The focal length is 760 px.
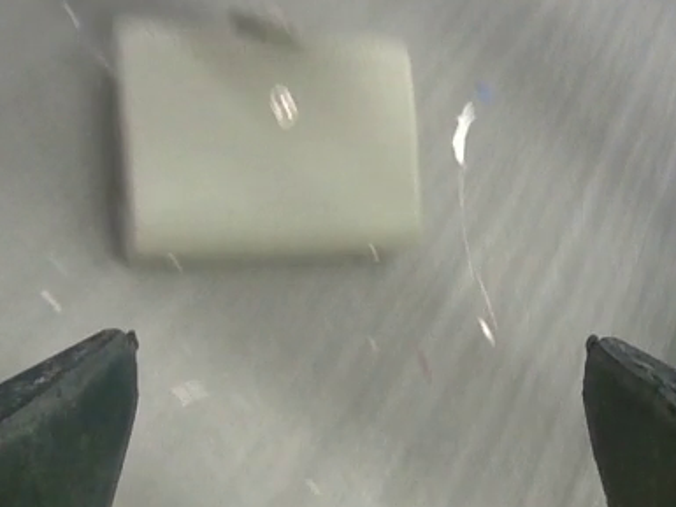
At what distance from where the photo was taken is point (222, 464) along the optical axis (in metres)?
0.243

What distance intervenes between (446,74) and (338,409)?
0.551 feet

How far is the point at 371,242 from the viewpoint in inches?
10.49

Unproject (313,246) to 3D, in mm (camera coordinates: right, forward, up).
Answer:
(-8, 257, 2)

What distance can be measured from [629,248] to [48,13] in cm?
27.6

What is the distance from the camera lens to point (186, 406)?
0.801 feet

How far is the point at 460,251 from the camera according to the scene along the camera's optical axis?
318 millimetres

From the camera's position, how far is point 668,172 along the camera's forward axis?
403mm

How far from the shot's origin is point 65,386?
0.117 m

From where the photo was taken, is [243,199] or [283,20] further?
[283,20]

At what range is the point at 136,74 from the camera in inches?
9.14

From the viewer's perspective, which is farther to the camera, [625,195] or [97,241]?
[625,195]

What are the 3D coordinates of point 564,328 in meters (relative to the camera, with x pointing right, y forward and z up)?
(0.100, 0.329, -0.033)

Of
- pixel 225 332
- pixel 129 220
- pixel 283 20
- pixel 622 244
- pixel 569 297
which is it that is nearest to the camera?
pixel 129 220

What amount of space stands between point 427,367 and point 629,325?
4.68 inches

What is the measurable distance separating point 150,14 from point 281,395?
0.491ft

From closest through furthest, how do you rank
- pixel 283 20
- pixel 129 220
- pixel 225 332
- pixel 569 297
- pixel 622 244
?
pixel 129 220 → pixel 225 332 → pixel 283 20 → pixel 569 297 → pixel 622 244

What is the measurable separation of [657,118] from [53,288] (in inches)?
13.05

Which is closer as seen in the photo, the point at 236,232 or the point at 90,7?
the point at 236,232

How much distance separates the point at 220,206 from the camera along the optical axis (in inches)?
9.47

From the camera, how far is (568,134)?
0.376 metres

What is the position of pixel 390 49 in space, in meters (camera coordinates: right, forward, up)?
(0.019, 0.275, 0.074)

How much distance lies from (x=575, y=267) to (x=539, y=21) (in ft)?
0.451
